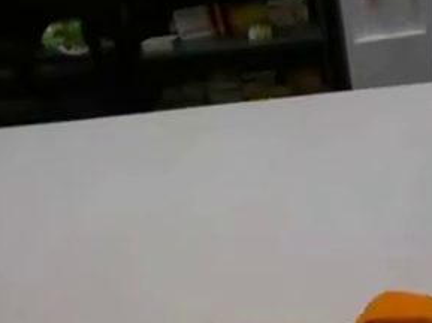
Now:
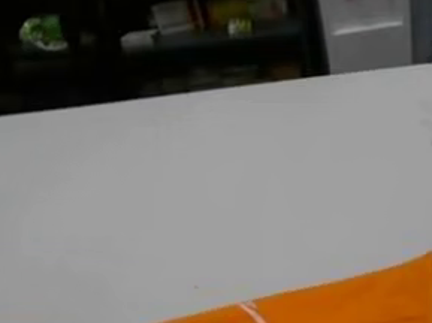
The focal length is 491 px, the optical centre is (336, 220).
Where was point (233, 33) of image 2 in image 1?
[253, 39]
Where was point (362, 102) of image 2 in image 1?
[388, 120]
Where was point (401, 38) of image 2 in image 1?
[424, 47]
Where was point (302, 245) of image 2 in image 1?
[325, 279]
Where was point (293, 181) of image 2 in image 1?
[315, 206]
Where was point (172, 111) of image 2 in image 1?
[190, 125]
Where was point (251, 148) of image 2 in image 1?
[272, 168]
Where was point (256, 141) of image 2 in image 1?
[276, 160]
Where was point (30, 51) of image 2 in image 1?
[53, 55]
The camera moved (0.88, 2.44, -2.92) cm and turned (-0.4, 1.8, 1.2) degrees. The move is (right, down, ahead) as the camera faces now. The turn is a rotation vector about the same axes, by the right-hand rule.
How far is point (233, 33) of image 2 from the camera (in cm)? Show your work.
In image 1: (253, 39)
Lens distortion: small
Without the rotation = (253, 39) rotated by (0.4, -1.8, -1.2) degrees = (233, 36)
Shift in y = 36 - 33 = 3 px, too small to triangulate
Depth by eye: about 177.0 cm
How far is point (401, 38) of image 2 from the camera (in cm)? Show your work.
In image 1: (424, 47)
Lens distortion: small
Without the rotation = (424, 47) rotated by (0.4, -1.8, -1.2) degrees = (405, 42)
Shift in x = 405 - 401 = 4 px, too small to triangulate
Depth by eye: about 168.6 cm
